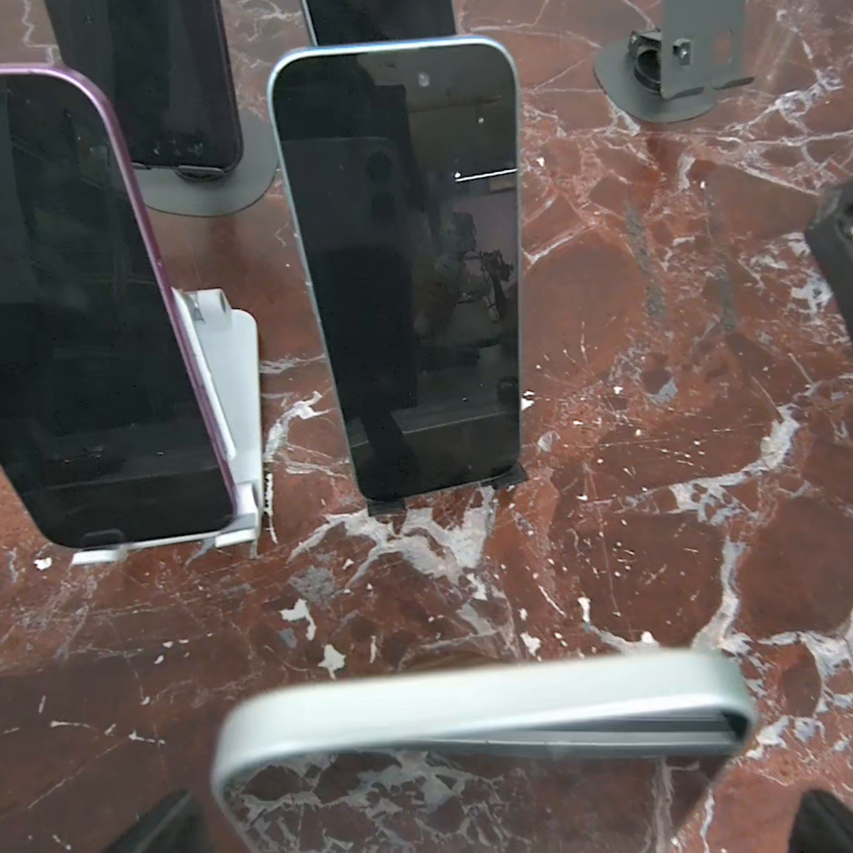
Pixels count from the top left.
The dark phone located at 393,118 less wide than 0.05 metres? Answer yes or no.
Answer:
no
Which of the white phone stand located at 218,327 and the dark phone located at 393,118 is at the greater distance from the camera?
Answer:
The white phone stand, I'd say.
